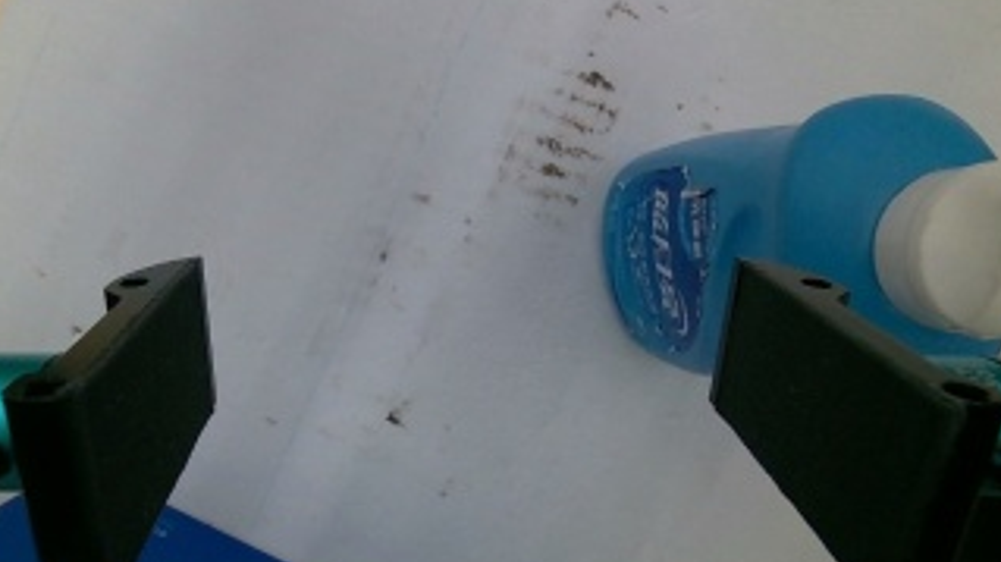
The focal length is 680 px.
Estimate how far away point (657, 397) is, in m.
0.318
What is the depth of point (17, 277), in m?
0.322
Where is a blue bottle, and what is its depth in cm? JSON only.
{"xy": [767, 193], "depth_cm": 16.2}
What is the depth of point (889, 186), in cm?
14.1
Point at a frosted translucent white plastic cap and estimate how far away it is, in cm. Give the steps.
Pixel: (974, 224)
Edge pixels: (972, 167), (972, 334)
Span in pixels = 334 − 167 = 167 px
Real span ≈ 3.1 cm
Distance = focal length × real span ÷ span in pixels = 680 × 3.1 ÷ 167 = 12.6 cm
